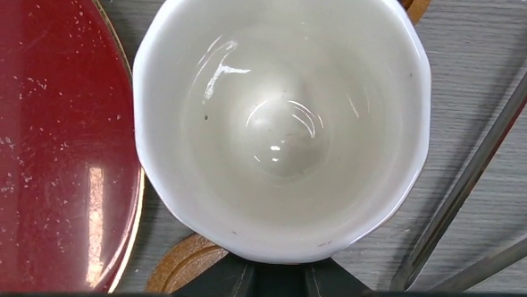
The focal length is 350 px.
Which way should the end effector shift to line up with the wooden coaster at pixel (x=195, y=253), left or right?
left
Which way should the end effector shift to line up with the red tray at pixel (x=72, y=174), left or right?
left
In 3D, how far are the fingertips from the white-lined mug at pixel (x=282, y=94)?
6.3 cm
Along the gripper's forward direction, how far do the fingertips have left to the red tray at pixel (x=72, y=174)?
6.2 cm
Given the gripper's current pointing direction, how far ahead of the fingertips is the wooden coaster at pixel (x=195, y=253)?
2.6 cm
